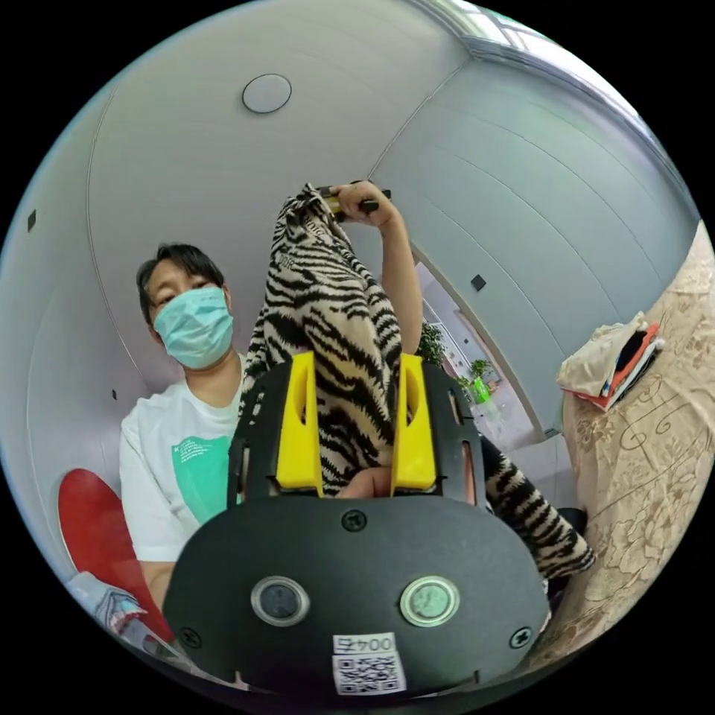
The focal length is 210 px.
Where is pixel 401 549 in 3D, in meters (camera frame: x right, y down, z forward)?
(0.010, 0.045, 0.039)

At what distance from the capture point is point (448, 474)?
0.202 feet

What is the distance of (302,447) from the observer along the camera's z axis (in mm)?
70

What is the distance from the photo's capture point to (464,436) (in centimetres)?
7.2

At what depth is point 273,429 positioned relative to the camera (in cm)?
7.5

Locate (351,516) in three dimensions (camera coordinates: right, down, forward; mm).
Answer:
(-2, 40, 47)

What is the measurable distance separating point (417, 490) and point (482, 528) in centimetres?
2.5

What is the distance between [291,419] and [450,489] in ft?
0.209

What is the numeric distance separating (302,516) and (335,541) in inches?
0.43

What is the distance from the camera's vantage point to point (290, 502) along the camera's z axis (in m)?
0.048

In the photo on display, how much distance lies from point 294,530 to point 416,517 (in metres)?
0.032

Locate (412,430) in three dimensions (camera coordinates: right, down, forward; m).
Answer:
(0.020, 0.024, 0.076)

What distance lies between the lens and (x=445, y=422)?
0.253ft

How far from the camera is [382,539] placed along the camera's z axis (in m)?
0.041

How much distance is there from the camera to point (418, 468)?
0.064 m

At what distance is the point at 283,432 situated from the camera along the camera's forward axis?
0.244 ft
